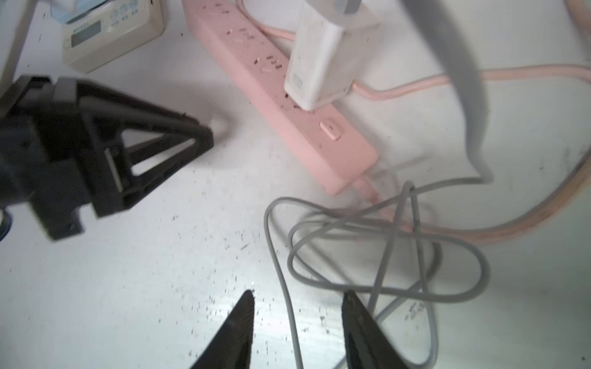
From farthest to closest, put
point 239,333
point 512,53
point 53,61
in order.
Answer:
1. point 53,61
2. point 512,53
3. point 239,333

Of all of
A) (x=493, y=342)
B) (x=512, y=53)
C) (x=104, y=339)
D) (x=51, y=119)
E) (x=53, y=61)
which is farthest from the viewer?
(x=53, y=61)

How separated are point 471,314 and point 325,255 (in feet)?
0.35

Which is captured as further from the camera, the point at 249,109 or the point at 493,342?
the point at 249,109

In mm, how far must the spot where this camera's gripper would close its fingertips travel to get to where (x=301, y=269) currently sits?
85

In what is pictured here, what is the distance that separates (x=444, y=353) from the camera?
0.15m

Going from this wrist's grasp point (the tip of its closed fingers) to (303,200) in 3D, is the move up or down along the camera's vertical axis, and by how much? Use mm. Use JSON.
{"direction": "up", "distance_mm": 35}

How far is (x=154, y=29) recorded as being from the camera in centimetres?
24.7

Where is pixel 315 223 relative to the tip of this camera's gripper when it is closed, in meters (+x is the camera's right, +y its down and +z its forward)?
(0.016, -0.018, 0.085)

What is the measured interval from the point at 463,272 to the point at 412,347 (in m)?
0.06

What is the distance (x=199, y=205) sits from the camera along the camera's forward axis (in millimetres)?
208

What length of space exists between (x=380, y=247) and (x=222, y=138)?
0.18m

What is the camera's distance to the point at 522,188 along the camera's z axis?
0.15 meters

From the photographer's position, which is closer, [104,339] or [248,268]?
[248,268]

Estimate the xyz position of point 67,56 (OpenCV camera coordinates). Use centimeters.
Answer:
(-28.7, -14.6, 25.8)

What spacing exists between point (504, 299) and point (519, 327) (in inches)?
0.69

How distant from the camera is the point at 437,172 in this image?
0.544 ft

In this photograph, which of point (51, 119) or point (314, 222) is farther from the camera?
point (314, 222)

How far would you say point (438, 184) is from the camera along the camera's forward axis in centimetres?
16.4

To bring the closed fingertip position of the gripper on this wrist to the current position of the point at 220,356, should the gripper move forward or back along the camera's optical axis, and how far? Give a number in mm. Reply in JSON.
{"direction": "back", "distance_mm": 32}

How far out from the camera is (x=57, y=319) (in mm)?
225

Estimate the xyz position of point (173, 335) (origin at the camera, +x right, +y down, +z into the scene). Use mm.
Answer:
(-116, 134, 194)

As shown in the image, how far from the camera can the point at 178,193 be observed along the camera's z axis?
216 mm

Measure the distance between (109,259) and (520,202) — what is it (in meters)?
0.38

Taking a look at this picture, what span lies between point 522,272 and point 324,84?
0.607ft

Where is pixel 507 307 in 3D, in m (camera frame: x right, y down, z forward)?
(0.146, 0.081, 0.144)

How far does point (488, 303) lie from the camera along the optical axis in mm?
146
